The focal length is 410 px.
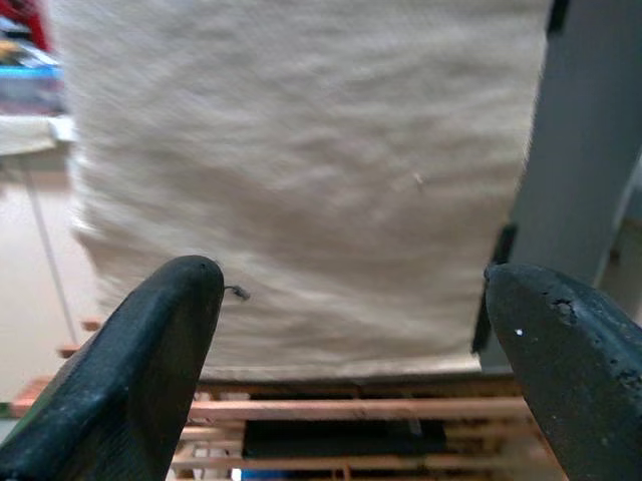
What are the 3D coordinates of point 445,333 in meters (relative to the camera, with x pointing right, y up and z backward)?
(0.108, -0.082, -0.340)

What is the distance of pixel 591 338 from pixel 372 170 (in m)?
0.225

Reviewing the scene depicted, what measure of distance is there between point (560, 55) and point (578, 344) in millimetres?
256

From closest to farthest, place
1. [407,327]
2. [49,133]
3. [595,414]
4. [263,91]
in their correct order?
1. [595,414]
2. [263,91]
3. [407,327]
4. [49,133]

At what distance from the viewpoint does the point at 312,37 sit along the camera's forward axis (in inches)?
9.96

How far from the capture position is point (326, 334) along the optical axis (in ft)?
1.110

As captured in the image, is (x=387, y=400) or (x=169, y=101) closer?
(x=169, y=101)

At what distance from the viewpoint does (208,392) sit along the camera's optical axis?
38.2 centimetres

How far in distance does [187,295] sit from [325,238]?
23.0cm

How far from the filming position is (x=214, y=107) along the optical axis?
0.900 ft

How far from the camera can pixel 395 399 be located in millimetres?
377

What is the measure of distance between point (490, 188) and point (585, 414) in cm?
23.8

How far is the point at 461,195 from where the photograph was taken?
0.287 metres

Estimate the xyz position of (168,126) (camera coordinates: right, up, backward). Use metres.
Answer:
(-0.105, 0.077, -0.283)

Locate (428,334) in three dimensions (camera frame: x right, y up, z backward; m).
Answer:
(0.094, -0.082, -0.340)

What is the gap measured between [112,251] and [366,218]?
0.208 m

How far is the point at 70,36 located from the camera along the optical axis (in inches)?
10.57

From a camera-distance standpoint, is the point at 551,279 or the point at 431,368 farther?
the point at 431,368

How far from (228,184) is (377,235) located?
116 millimetres

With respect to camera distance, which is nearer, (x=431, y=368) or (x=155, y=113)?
(x=155, y=113)

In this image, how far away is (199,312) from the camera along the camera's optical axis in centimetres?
8.3

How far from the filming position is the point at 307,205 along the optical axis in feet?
0.965

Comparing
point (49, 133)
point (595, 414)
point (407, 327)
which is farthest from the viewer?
point (49, 133)
